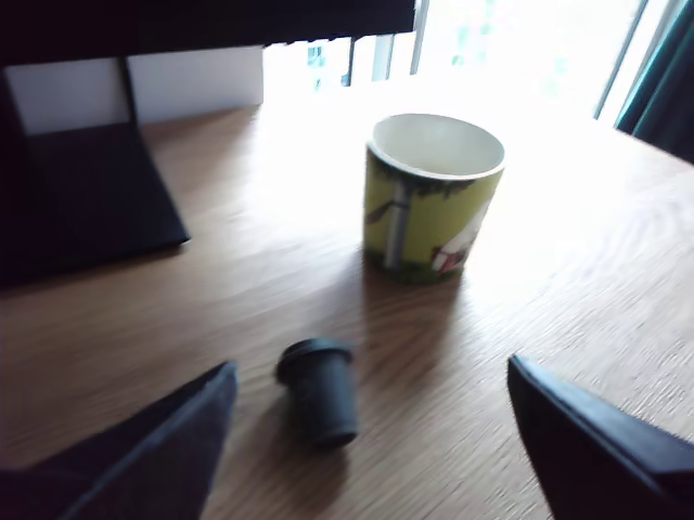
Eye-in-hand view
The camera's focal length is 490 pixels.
**Were the coffee cup swapped with the dark coffee capsule at [321, 391], would the coffee cup move toward the left side of the frame?**
yes

**Discarding the one that sits lower in the picture, which of the dark coffee capsule at [321, 391] or the coffee cup is kept?**
the coffee cup

**If you packed items into a bag while scanning the picture left to right, would the coffee cup go in after the dark coffee capsule at [321, 391]?**
yes

